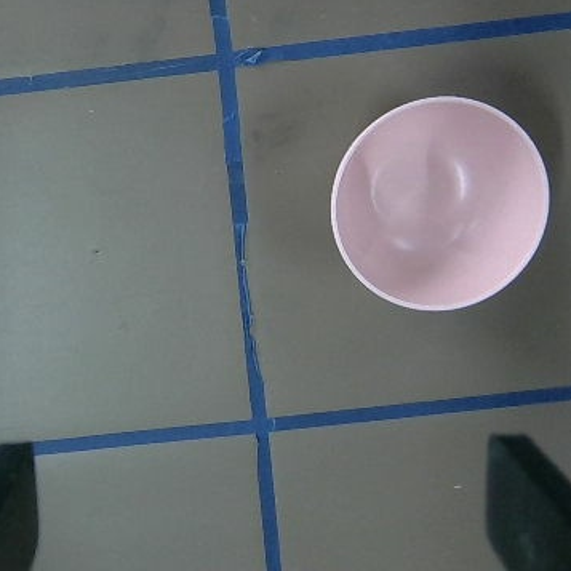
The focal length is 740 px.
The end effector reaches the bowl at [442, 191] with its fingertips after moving 131 millimeters to the right, 26 millimeters up and 296 millimeters forward.
